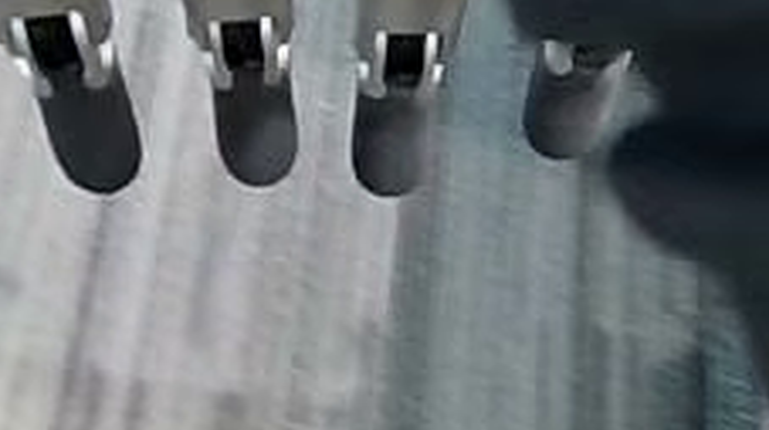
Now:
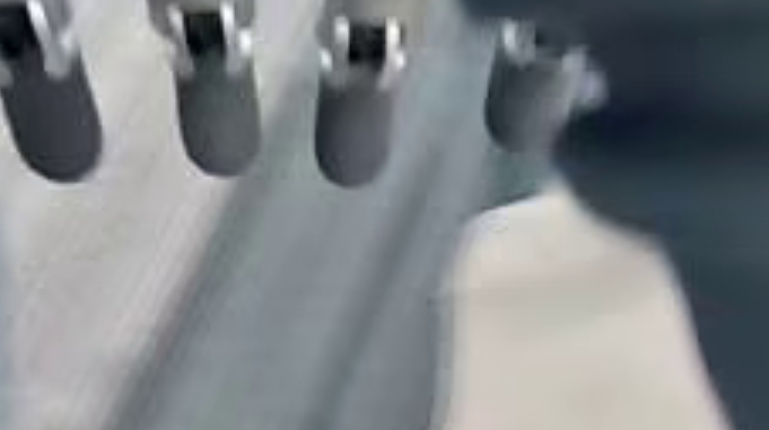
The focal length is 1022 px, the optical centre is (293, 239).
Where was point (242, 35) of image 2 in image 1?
moved
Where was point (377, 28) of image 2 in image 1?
on the gripper
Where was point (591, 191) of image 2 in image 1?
on the gripper
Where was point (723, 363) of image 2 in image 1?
on the gripper
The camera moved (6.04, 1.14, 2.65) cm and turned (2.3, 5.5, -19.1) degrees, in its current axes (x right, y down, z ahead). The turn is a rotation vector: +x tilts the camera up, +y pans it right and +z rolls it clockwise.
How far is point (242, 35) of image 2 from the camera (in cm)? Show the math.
Match in image 1: it moved, so can't triangulate
Estimated depth ≈ 16.3 cm
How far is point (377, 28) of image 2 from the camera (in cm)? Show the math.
Match in image 1: it moves with the camera, so can't triangulate
Estimated depth ≈ 14.9 cm
